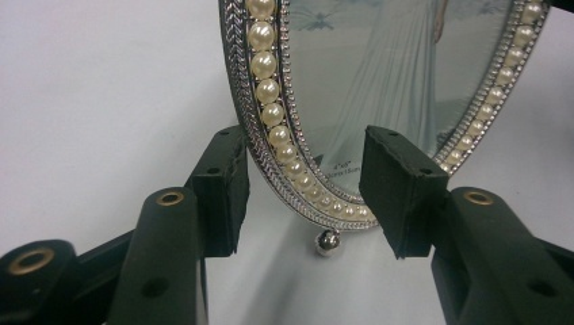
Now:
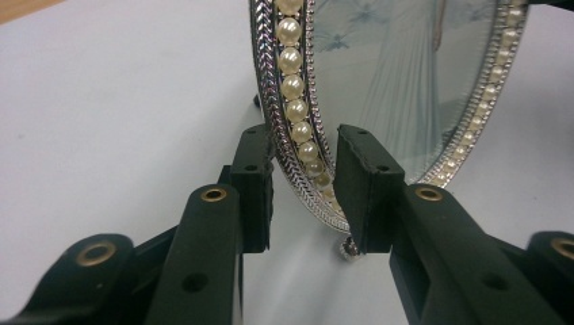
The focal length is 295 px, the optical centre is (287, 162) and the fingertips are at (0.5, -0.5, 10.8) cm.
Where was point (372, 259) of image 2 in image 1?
[349, 252]
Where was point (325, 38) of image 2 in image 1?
[306, 16]
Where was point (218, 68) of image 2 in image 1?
[194, 59]
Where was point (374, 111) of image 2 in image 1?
[359, 101]
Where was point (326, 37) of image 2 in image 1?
[308, 14]
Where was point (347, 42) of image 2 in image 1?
[331, 23]
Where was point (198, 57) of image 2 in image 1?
[173, 47]
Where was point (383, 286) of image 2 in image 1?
[360, 280]
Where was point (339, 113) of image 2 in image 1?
[317, 98]
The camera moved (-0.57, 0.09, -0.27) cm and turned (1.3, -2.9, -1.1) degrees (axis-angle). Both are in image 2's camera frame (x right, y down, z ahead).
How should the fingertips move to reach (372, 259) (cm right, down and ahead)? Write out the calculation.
In image 1: (349, 252)
Lens distortion: small
Corrected for the turn = (349, 252) rotated by (-1.3, 2.9, 1.1) degrees = (363, 262)
Shift in x = 363 - 372 = -9 px, too small to triangulate
Depth by eye ≈ 14.9 cm
Right of the camera = (x - centre x) × depth / focal length = (372 - 287) × 14.9 / 295 = 4.3 cm
Down from the camera = (y - centre y) × depth / focal length = (259 - 162) × 14.9 / 295 = 4.9 cm
From the fingertips = (right, down, depth) - fingertips = (4.3, 4.9, 14.9) - (0.5, -0.5, 10.8) = (3.8, 5.4, 4.1) cm
Between the fingers? no
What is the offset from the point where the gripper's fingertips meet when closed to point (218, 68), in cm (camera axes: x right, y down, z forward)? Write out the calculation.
In image 1: (194, 59)
Lens distortion: small
Corrected for the turn = (194, 59) rotated by (-1.3, 2.9, 1.1) degrees = (213, 66)
Shift in x = 213 - 218 = -5 px, too small to triangulate
Depth by eye ≈ 24.5 cm
Right of the camera = (x - centre x) × depth / focal length = (218 - 287) × 24.5 / 295 = -5.7 cm
Down from the camera = (y - centre y) × depth / focal length = (68 - 162) × 24.5 / 295 = -7.8 cm
From the fingertips = (right, down, depth) - fingertips = (-5.7, -7.8, 24.5) - (0.5, -0.5, 10.8) = (-6.2, -7.3, 13.7) cm
Between the fingers? no
